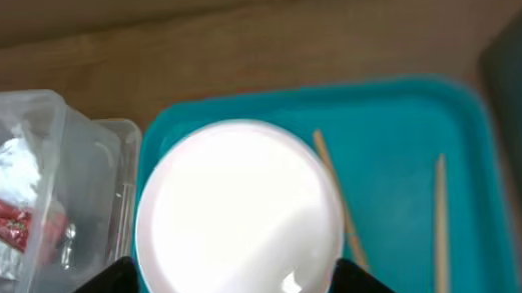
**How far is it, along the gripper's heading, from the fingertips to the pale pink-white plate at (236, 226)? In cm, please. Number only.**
17.0

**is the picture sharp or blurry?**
a bit blurry overall

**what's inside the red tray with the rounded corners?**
the tray with rounded corners is actually teal, and it has a round white dish and two thin sticks in it.

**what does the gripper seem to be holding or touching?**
maybe the white dish, hard to tell

